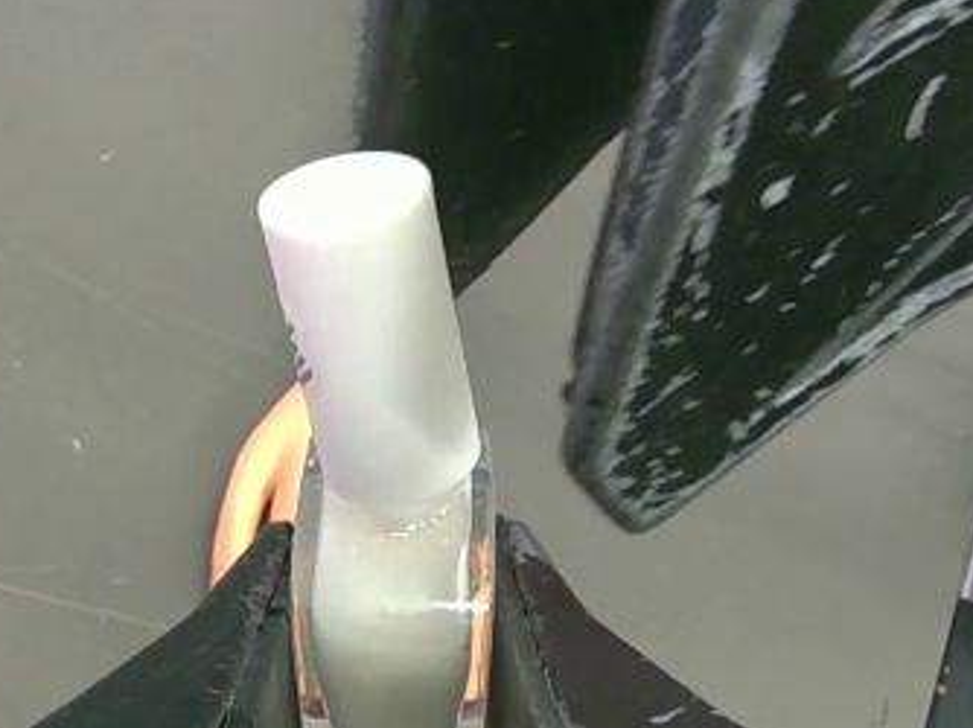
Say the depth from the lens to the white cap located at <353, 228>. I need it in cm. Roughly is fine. 9 cm
